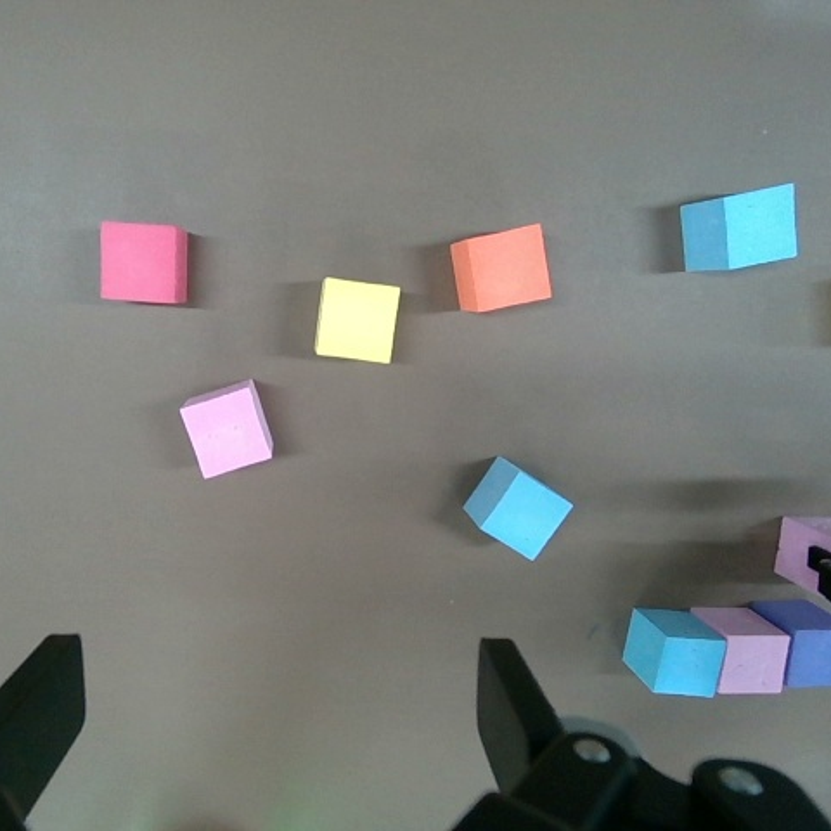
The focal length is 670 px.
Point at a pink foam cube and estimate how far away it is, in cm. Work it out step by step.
Location: (743, 648)
Edge pixels: (740, 608), (740, 693)
Size in pixels = 693 - 608 = 85 px
Physical size ≈ 8.1 cm
Distance from the camera = focal length * physical size / size in pixels = 670 * 8.1 / 85 = 63.8 cm
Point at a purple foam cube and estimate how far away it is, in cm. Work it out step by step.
Location: (809, 641)
Edge pixels: (802, 599), (807, 688)
Size in pixels = sqrt((807 - 802)^2 + (688 - 599)^2) = 89 px
Physical size ≈ 8.7 cm
Distance from the camera = focal length * physical size / size in pixels = 670 * 8.7 / 89 = 65.5 cm
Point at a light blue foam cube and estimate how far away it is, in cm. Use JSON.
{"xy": [674, 651], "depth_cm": 62.1}
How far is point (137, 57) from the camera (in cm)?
55.3
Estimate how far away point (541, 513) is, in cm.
58.4
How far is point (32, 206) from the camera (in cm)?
57.0
